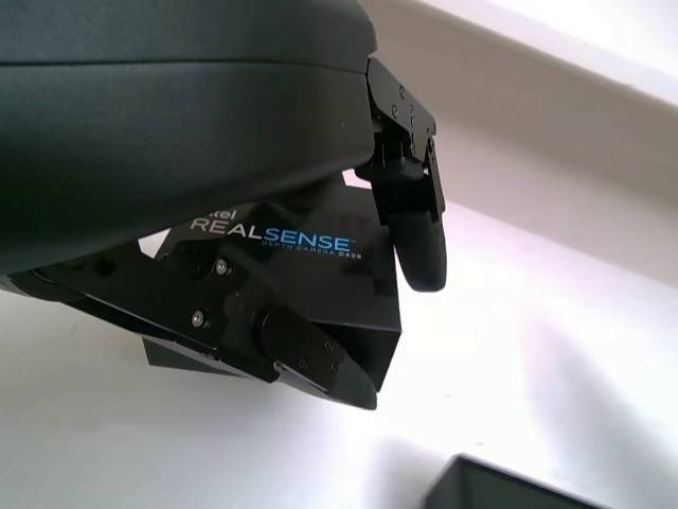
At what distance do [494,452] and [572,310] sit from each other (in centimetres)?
18.7

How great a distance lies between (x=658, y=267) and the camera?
465 mm

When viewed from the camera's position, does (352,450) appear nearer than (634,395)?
Yes

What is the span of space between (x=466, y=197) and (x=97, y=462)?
1.278 feet

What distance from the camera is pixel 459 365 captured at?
264 millimetres

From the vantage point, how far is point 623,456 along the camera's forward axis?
0.824ft

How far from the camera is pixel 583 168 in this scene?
0.415m

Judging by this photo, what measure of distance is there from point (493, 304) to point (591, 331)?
0.094 m

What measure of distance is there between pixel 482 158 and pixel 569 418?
253 mm

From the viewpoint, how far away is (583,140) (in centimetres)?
39.4

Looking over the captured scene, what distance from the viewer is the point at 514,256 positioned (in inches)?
15.46

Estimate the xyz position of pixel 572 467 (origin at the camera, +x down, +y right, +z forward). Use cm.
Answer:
(12.2, 13.3, 23.3)

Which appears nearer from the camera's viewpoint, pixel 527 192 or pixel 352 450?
pixel 352 450

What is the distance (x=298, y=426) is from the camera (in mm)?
207

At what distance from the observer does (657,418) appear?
0.287 metres

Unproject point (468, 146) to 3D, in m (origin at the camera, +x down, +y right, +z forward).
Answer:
(-0.103, 0.129, 0.410)

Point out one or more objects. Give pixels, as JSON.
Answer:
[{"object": "RealSense lid", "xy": [308, 261]}]

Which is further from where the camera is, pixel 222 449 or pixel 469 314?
pixel 469 314
